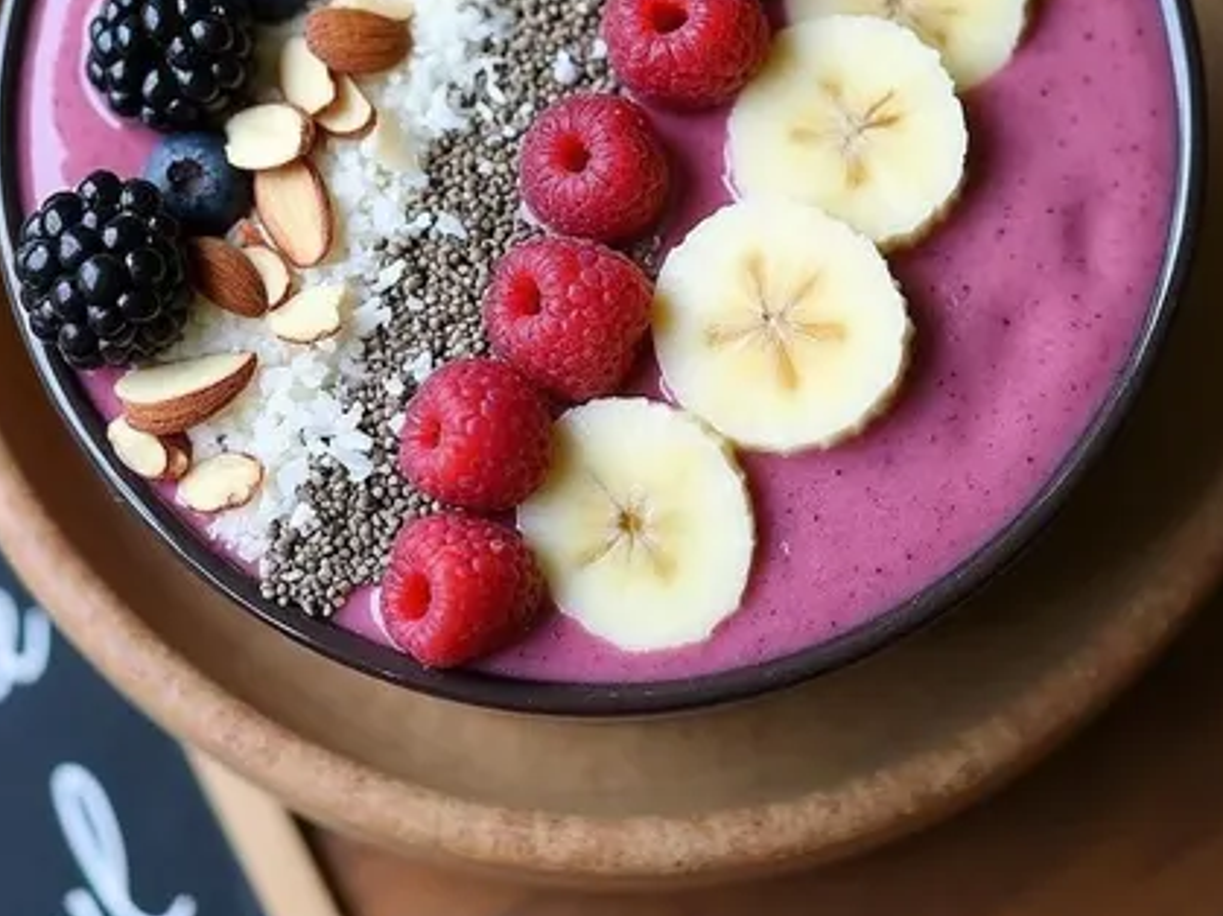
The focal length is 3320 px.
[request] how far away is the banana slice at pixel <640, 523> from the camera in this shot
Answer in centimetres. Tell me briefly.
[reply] Roughly 42 centimetres from the viewpoint.
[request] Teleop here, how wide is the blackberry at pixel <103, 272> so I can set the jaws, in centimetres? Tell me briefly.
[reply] My estimate is 2 centimetres.
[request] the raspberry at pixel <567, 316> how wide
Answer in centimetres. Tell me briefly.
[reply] It's about 2 centimetres across.
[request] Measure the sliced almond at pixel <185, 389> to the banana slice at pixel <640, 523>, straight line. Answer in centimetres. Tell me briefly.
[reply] Looks like 6 centimetres.
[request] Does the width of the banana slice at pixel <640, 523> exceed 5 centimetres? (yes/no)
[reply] no
